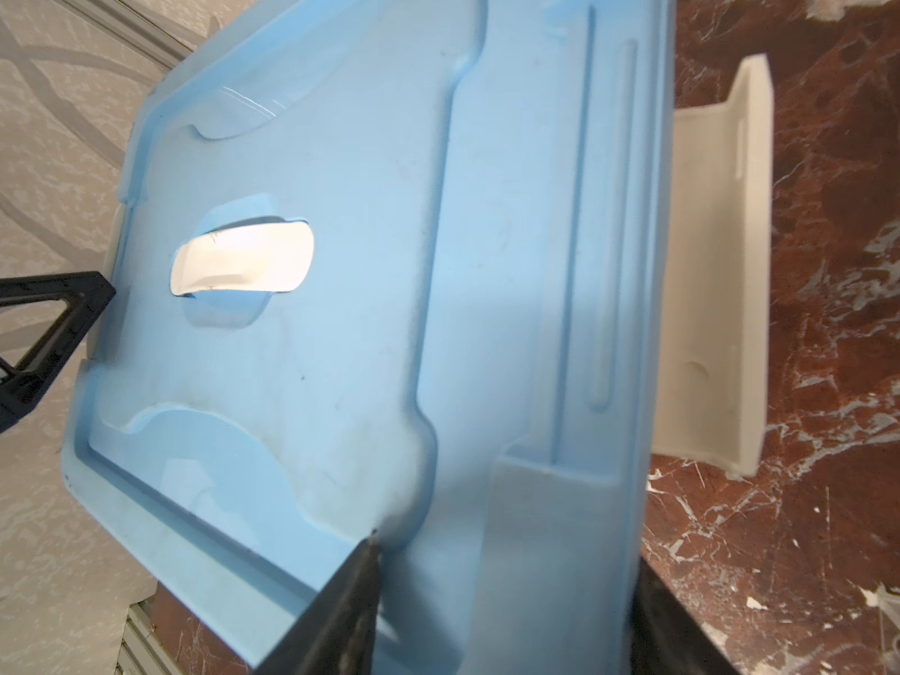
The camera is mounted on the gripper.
### After img = np.fliplr(img), which side of the white handle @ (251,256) is the blue lid on, right or left?
Left

### The arm sets a ruler down so it separates the blue lid from the white handle. Which side of the ruler is the white handle on in the image, right or left?
Left

### Moving the white handle and the blue lid only sideways so that one eclipses the other as seen from the camera, which gets eclipsed, the blue lid or the white handle?
The white handle

### With view-space z negative in front of the camera, would the white handle or the blue lid have a z of smaller magnitude? Answer the blue lid or the white handle.
The blue lid

